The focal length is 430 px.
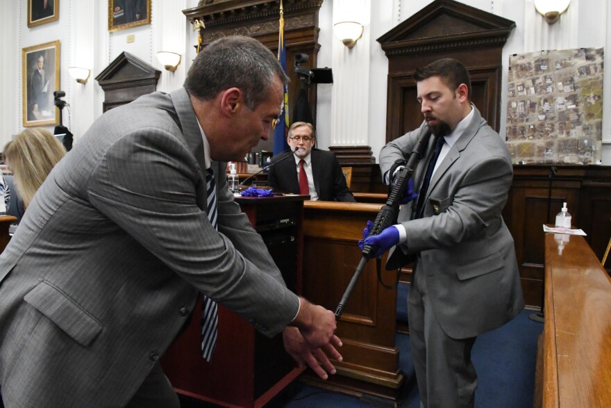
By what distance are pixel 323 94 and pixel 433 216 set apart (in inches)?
169

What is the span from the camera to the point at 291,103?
232 inches

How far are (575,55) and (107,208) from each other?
4534 mm

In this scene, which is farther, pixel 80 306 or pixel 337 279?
pixel 337 279

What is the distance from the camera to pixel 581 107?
4016 mm

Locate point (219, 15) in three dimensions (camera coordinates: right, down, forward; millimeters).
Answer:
(-1250, -2722, 6230)

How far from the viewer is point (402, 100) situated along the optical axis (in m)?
5.11

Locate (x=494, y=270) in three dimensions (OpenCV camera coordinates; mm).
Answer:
(698, 247, 1596)

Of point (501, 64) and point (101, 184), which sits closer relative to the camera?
point (101, 184)

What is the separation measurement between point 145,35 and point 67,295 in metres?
7.14

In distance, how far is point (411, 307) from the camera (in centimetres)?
183

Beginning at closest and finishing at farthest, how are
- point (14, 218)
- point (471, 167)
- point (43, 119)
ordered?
1. point (471, 167)
2. point (14, 218)
3. point (43, 119)

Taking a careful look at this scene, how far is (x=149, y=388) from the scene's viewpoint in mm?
1277

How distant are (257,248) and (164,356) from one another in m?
1.08

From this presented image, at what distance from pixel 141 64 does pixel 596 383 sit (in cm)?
740

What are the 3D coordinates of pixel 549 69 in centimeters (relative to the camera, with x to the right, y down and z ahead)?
(235, -130, 414)

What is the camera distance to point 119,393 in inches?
40.3

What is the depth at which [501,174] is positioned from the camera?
1559mm

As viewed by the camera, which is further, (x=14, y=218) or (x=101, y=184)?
(x=14, y=218)

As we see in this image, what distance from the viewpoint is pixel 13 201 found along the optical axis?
8.09 ft

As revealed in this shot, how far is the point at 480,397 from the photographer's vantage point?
2.29 meters

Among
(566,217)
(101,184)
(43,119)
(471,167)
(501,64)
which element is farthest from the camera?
(43,119)

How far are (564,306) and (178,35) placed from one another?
660 centimetres
